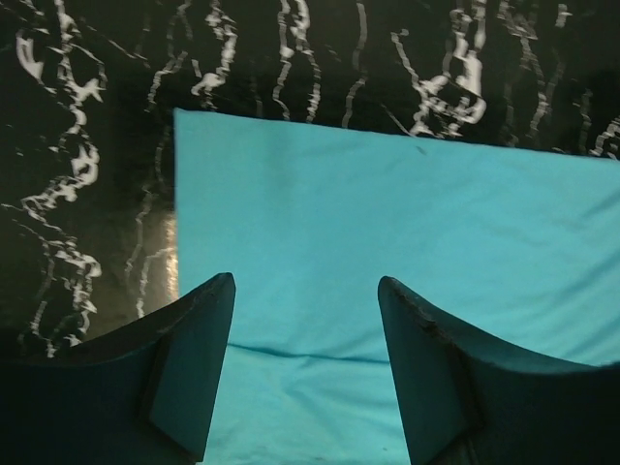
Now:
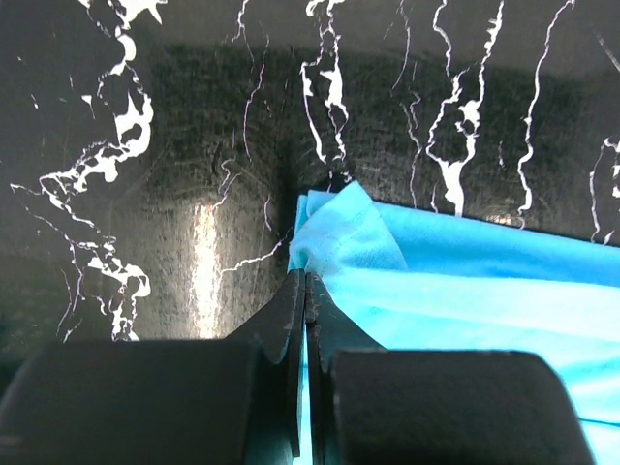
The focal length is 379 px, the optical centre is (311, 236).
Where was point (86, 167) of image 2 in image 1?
[53, 191]
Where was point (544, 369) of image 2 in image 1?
on the gripper
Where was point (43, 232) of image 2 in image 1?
[24, 235]
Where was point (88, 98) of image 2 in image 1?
[54, 148]
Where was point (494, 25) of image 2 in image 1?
[314, 98]
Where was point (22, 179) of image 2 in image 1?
[11, 201]
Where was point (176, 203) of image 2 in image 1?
[115, 214]
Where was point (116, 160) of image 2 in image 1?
[74, 187]
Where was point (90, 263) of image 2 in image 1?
[56, 255]
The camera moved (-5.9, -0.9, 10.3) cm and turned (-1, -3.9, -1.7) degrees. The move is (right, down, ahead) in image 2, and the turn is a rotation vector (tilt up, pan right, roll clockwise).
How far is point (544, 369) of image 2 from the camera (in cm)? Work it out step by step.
Match in image 1: it moves with the camera, so can't triangulate
Depth by eye ≈ 3.3 cm
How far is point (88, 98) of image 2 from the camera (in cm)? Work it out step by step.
Match in image 1: (54, 148)
Lens distortion: small
Corrected for the turn = (54, 148) rotated by (1, 3.9, 1.7) degrees = (92, 138)
Shift in y = 138 - 98 = 40 px
Pixels from centre = 138 - 236 = -98 px
Depth = (focal length × move down - pixels from centre × move ahead) / shift = (379 × (-0.9) - (-98) × 10.3) / 40 = (-341.1 - (-1009.4)) / 40 = 668.3 / 40 = 16.7 cm
